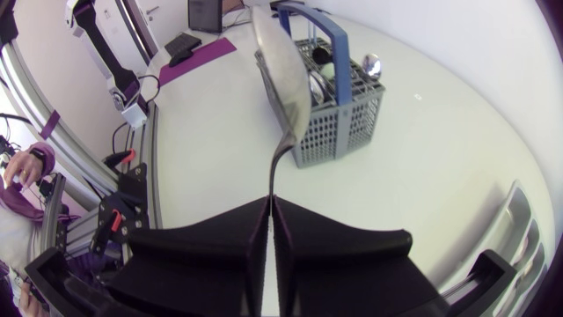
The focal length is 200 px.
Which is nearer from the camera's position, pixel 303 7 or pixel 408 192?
pixel 303 7

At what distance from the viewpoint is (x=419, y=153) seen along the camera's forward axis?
29.3cm

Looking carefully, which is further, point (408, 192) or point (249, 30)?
point (249, 30)

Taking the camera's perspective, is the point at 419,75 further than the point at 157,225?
Yes

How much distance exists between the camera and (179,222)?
0.999 ft

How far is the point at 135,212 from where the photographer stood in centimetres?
27.1

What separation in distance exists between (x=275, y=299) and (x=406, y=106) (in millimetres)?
444

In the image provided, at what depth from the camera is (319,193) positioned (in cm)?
29.4

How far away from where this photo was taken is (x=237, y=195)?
0.320 meters

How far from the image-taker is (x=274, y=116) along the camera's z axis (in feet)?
1.371

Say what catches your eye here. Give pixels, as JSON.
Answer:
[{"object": "metal spoon", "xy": [283, 70]}, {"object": "tray", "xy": [519, 238]}]

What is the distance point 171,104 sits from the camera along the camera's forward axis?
21.80 inches

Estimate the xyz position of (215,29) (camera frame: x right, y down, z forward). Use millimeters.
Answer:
(-310, -631, 896)

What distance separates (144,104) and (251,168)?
38.7cm

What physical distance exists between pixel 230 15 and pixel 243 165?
4.395 feet

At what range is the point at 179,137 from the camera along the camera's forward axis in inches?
17.37

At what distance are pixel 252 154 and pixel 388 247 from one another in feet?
1.103

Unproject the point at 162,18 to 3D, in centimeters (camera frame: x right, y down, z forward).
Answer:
(-110.0, -129.1, 144.2)
